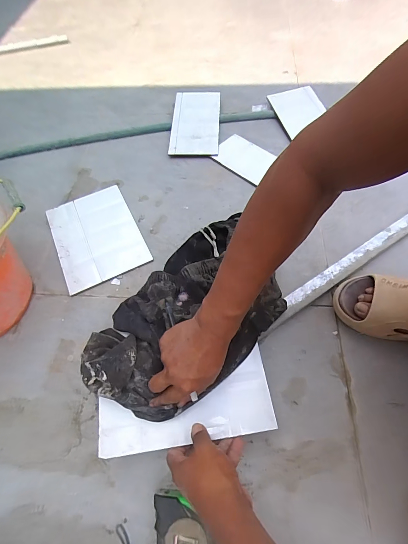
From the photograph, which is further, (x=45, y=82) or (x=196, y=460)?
(x=45, y=82)

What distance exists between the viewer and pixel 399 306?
464 millimetres

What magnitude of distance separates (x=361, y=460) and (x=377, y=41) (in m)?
1.37

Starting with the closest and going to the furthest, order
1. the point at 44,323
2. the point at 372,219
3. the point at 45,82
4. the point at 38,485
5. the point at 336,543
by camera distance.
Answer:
1. the point at 336,543
2. the point at 38,485
3. the point at 44,323
4. the point at 372,219
5. the point at 45,82

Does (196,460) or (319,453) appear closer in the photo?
(196,460)

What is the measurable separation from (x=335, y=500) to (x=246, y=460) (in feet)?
0.42

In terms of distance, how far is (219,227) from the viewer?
0.56 metres

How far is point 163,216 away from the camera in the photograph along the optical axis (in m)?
0.66

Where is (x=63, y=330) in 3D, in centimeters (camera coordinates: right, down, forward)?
(-26.3, 11.0, 53.8)

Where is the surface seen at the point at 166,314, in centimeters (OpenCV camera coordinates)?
(-5.7, 6.4, 43.3)

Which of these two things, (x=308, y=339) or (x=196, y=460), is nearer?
(x=196, y=460)

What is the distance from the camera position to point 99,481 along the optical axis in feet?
1.39

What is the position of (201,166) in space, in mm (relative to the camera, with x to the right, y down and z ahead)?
(-6, -268, 730)

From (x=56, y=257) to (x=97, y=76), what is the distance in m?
0.68

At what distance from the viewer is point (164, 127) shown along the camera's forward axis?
0.81 meters

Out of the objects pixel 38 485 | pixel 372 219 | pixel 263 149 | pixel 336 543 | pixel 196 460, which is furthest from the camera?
pixel 263 149

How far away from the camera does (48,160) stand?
2.466 feet

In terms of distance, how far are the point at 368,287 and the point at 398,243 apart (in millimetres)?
151

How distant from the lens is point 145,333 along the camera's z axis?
1.428 ft

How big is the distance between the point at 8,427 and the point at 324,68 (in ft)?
4.27

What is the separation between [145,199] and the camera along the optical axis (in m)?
0.68

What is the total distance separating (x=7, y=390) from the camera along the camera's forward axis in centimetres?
49.0

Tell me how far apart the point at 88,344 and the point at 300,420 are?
35.6 cm
